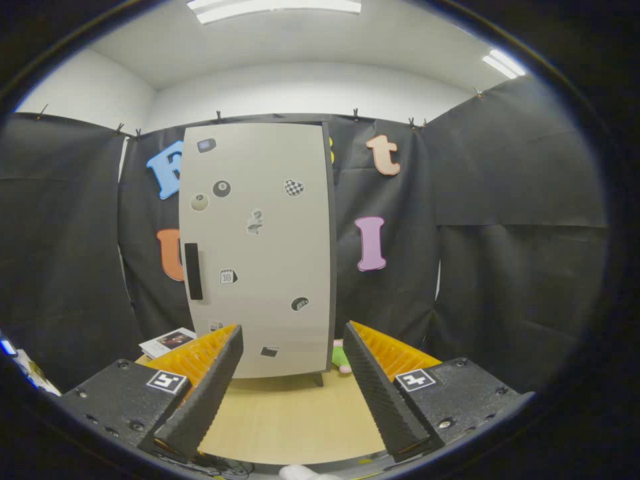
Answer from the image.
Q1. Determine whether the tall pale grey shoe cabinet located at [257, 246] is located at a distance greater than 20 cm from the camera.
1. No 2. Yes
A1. 2.

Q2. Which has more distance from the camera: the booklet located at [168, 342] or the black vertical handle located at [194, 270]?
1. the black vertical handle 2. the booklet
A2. 2.

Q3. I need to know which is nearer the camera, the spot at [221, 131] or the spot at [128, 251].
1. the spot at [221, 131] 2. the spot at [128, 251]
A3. 1.

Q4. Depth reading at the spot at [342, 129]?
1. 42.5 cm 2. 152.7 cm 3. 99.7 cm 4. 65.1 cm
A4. 3.

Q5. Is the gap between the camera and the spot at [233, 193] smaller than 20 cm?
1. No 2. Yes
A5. 1.

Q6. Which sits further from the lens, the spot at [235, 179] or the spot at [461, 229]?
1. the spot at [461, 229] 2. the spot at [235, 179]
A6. 1.

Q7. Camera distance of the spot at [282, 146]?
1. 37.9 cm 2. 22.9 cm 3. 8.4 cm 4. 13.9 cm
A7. 1.

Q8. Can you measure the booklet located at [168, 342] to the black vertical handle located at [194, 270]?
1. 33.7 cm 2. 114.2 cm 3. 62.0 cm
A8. 3.

